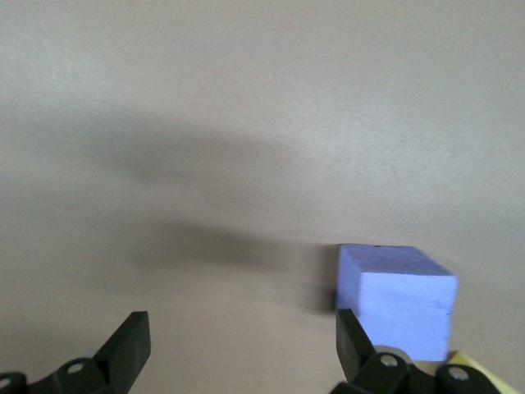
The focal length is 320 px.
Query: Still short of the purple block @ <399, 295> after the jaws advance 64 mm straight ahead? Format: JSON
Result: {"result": false}
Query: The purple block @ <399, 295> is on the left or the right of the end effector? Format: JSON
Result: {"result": "right"}
